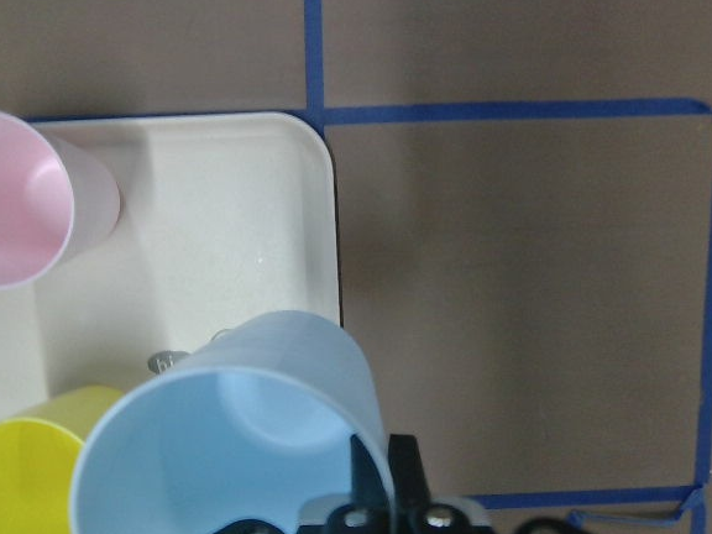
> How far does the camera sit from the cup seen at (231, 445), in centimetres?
19.6cm.
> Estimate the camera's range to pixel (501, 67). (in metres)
0.329m.
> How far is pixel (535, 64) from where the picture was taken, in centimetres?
32.9cm.
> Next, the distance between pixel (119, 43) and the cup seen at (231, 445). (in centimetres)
24.3cm.
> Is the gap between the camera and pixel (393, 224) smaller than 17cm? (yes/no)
No.
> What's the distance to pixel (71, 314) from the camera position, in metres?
0.338m.
